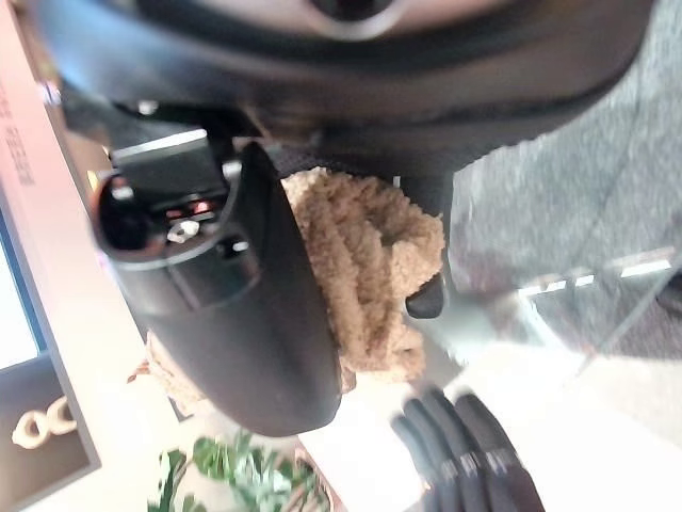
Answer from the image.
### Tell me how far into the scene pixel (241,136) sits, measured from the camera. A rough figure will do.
61 millimeters

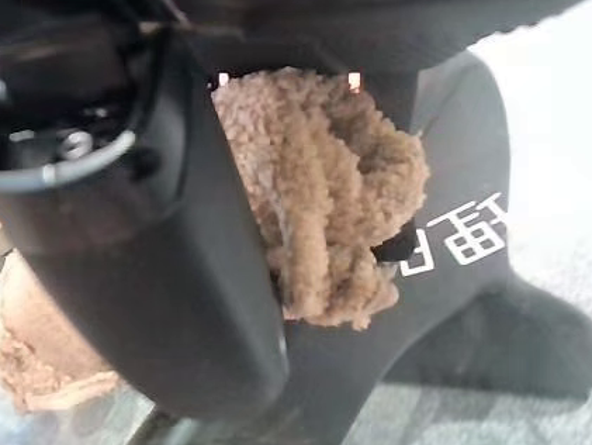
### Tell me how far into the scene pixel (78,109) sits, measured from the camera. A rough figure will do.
62 millimeters

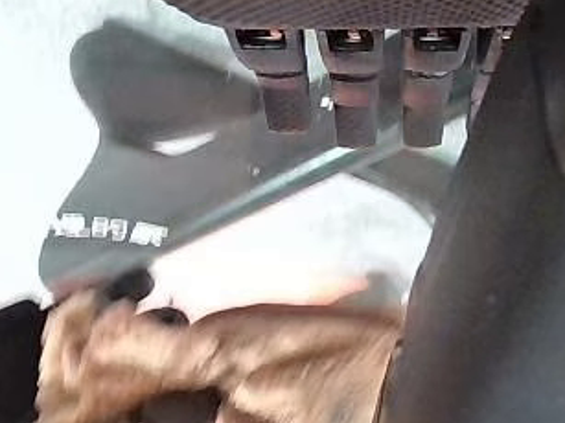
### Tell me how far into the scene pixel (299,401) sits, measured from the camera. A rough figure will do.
232 millimeters

